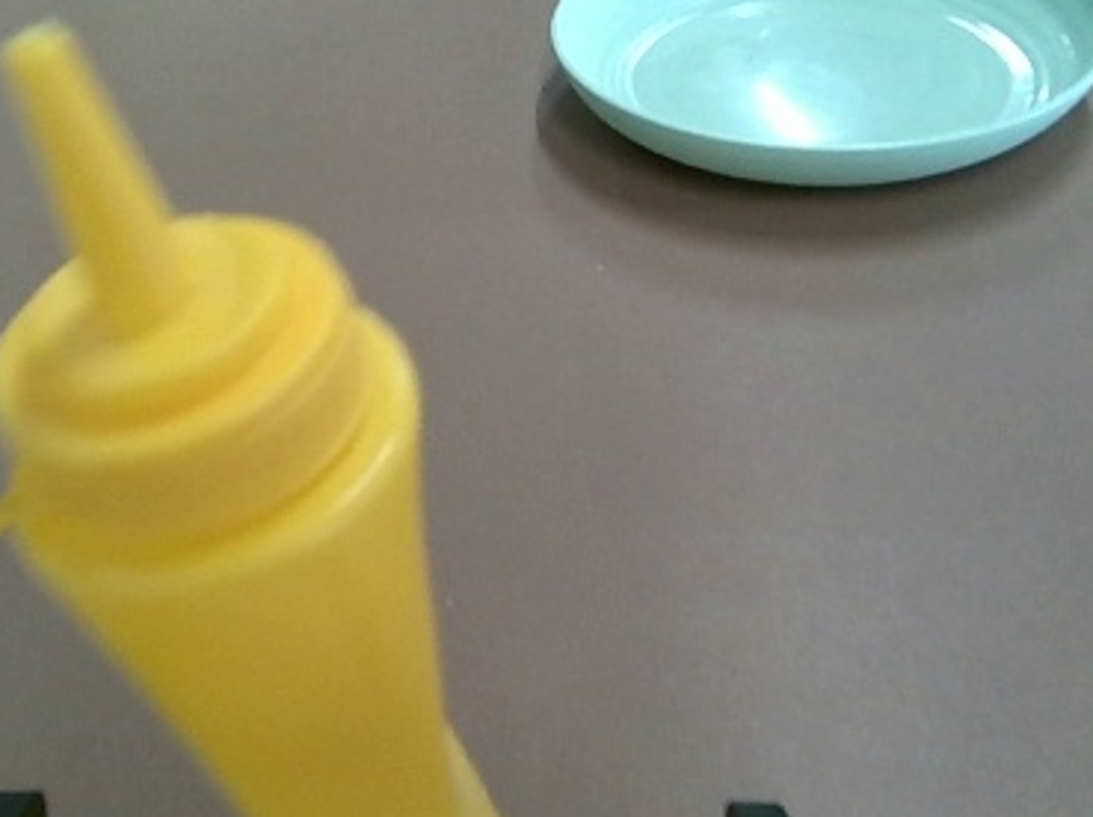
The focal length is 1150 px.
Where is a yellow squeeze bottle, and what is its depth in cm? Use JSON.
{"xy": [205, 415], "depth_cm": 10.5}
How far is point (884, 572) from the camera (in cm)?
26.5
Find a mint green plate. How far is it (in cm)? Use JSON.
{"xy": [824, 45], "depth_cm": 44.3}
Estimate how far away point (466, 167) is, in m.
0.416
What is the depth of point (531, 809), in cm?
23.1
